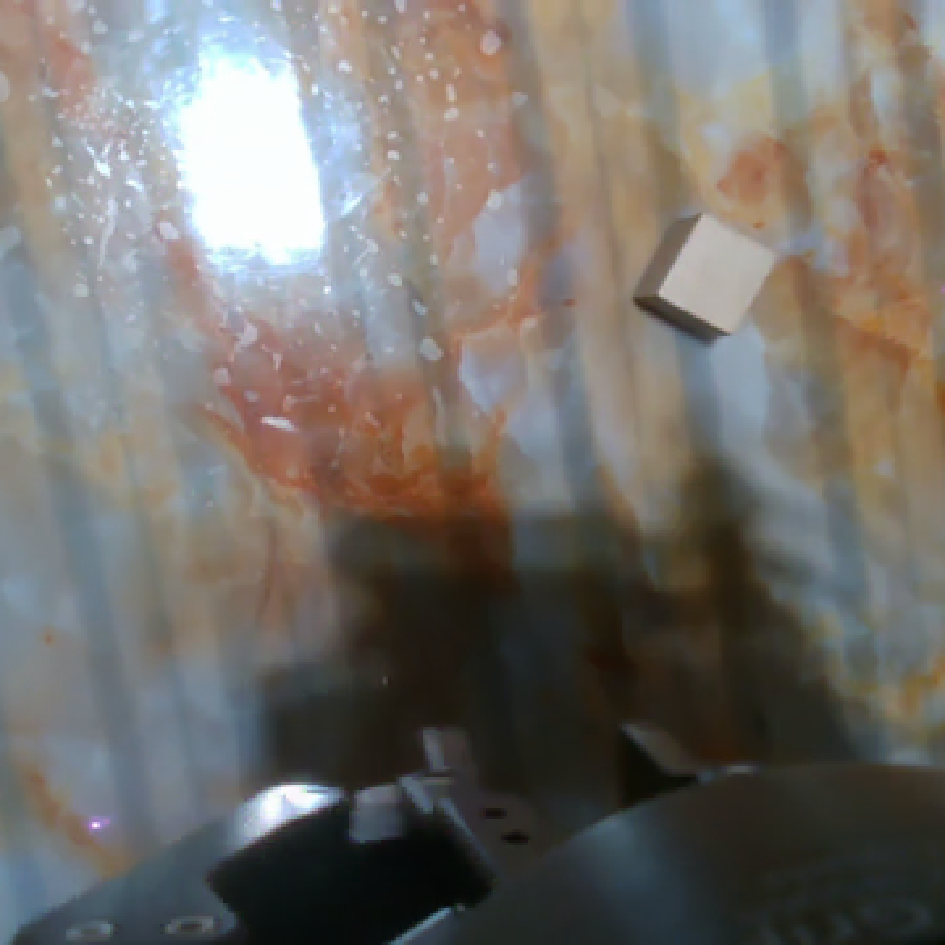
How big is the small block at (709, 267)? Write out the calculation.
Real span: about 3.4 cm
Opposite edges: (678, 323), (731, 229)
Span in pixels = sqrt((731 - 678)^2 + (323 - 229)^2) = 108 px
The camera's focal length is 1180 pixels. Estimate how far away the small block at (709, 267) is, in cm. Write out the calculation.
Depth = focal length * real span / span in pixels = 1180 * 3.4 / 108 = 37.1 cm
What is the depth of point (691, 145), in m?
0.41
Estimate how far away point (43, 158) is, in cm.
40.5
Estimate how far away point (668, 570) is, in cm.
43.4
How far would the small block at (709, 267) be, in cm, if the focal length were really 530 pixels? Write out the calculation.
Depth = focal length * real span / span in pixels = 530 * 3.4 / 108 = 16.7 cm
